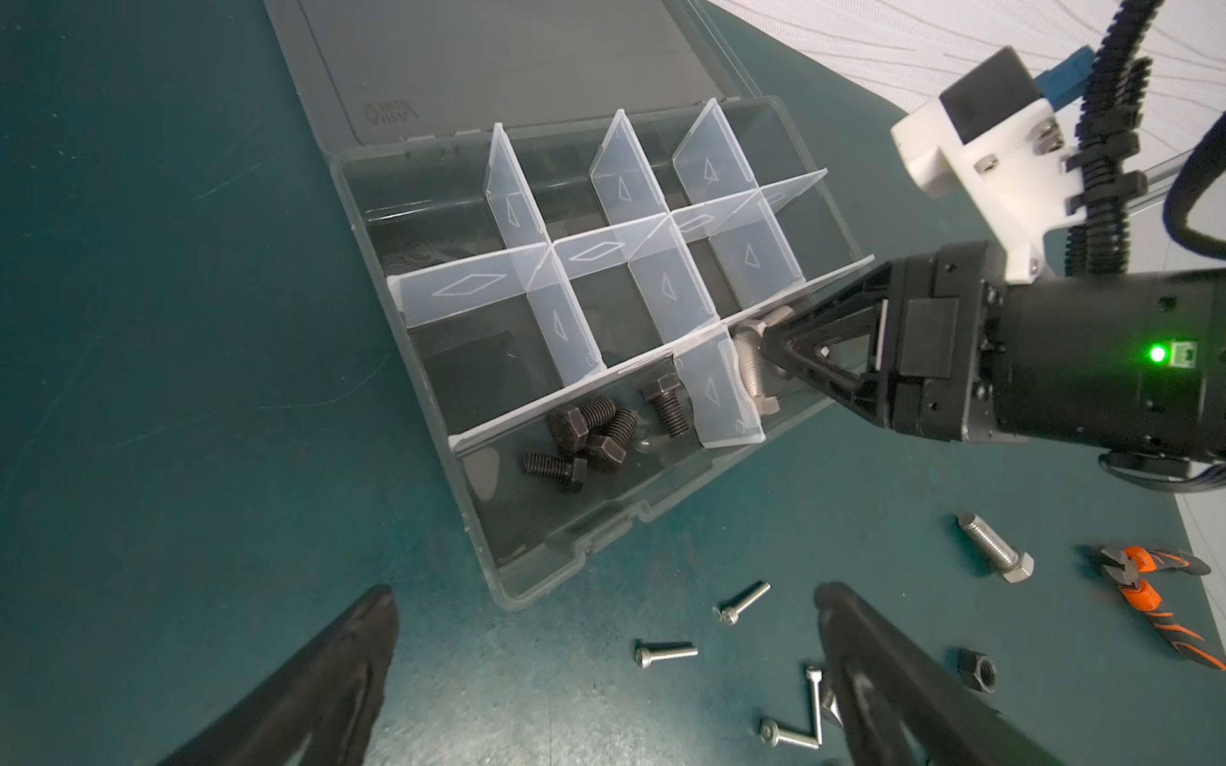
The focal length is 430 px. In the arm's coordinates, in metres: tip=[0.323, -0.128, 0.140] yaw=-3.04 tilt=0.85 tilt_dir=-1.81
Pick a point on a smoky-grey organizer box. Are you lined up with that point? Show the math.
Smoky-grey organizer box: pixel (559, 571)
Going straight down, the gripper lands at: (526, 578)
Offset right in the image ≈ 0.014 m
Offset up in the image ≈ 0.002 m
Image right, in the arm's axes = (cos(yaw), sin(yaw)) = (cos(-3.04), sin(-3.04)) = (-0.995, -0.101)
Image up, in the arm's axes = (-sin(yaw), cos(yaw)) = (0.101, -0.995)
Move = offset right · image right + offset up · image up = 0.014 · (-0.995, -0.101) + 0.002 · (0.101, -0.995) = (-0.014, -0.003) m
Target = tip + move = (0.323, -0.128) + (-0.014, -0.003) = (0.309, -0.131) m
Length of the move = √((-0.014)² + (-0.003)²) = 0.014 m
Lined up (within 0.02 m)? 0.014 < 0.02, so yes
